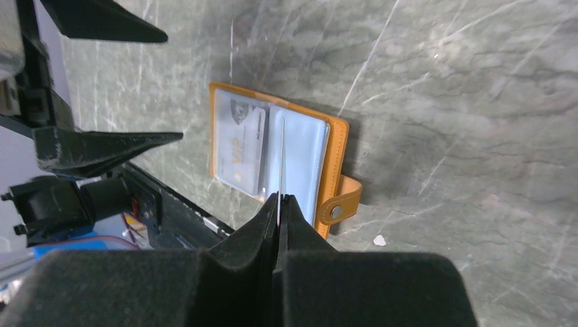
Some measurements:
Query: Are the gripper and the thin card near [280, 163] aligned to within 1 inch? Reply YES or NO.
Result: NO
